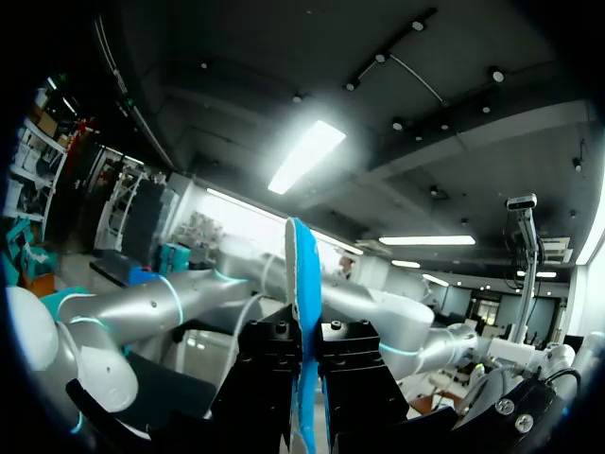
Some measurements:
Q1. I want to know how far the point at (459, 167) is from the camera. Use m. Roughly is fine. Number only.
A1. 2.06

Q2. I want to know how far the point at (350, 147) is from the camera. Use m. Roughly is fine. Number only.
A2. 2.70

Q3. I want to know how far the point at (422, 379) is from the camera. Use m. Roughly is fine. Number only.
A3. 1.86

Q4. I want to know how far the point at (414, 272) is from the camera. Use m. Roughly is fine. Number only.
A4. 5.77

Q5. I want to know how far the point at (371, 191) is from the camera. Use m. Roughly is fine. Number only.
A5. 3.62

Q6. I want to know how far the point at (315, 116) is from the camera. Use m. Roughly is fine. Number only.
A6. 2.38

